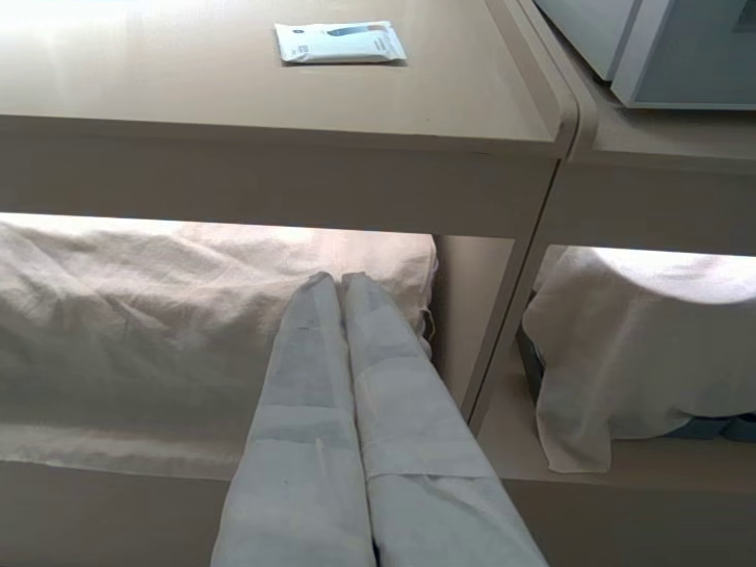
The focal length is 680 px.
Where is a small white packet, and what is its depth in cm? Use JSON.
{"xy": [329, 42], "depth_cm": 68.5}
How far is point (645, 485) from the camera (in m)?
0.911
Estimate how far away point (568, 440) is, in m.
0.931
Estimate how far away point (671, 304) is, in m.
0.818
